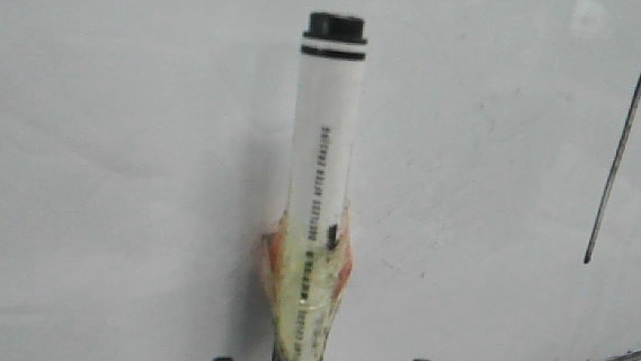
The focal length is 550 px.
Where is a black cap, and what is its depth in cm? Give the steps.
Pixel: (335, 27)
Opposite edges: (310, 24), (361, 30)
Apparent size = √((361 − 310)² + (30 − 24)²) = 51 px
True size ≈ 1.1 cm
Distance = focal length × true size ÷ apparent size = 550 × 1.1 ÷ 51 = 11.9 cm
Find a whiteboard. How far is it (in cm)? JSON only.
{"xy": [128, 120], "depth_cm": 12.2}
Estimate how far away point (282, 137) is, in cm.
14.1
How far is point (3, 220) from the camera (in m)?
0.119
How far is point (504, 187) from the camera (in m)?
0.185
